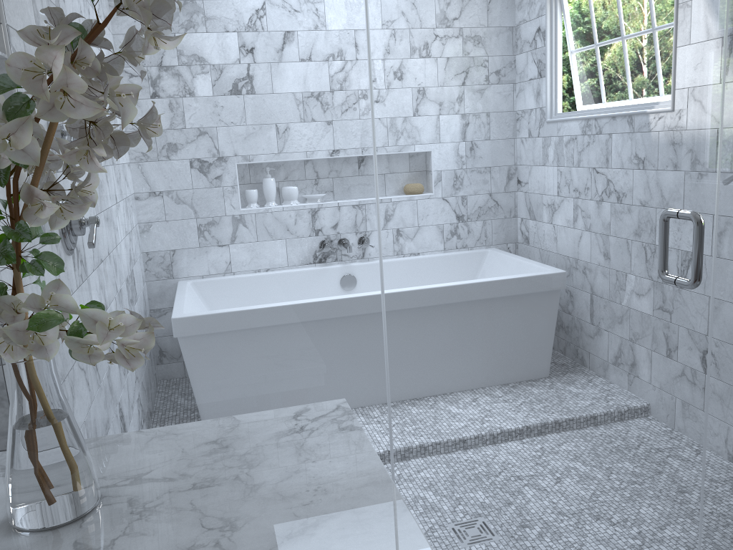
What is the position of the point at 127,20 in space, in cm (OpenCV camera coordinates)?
(-210, -224, 560)

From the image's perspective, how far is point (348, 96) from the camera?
5.54m

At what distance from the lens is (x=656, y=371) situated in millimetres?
4058

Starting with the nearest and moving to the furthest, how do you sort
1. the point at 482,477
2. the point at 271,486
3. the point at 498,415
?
the point at 271,486 → the point at 482,477 → the point at 498,415

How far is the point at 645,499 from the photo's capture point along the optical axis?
3.39m

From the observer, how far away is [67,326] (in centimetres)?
379

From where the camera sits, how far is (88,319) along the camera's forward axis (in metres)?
0.76

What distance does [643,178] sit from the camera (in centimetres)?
445

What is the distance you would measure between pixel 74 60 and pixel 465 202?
190 inches

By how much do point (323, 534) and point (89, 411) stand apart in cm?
332

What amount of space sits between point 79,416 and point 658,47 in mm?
4724

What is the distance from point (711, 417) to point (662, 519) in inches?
33.4

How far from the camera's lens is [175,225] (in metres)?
5.37

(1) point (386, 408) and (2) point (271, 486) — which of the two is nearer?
(2) point (271, 486)

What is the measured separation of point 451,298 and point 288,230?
5.35 feet

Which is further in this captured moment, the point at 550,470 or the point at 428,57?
the point at 428,57

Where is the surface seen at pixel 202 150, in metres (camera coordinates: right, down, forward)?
(-1.41, -1.07, 5.47)

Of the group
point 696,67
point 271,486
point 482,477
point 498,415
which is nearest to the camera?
point 271,486

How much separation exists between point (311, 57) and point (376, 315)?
2563mm

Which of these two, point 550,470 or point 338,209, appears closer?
point 550,470

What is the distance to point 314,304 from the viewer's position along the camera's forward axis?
445 centimetres

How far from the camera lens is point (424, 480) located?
3.56m

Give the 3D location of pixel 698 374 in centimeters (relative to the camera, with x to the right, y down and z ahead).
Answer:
(203, 61, 389)
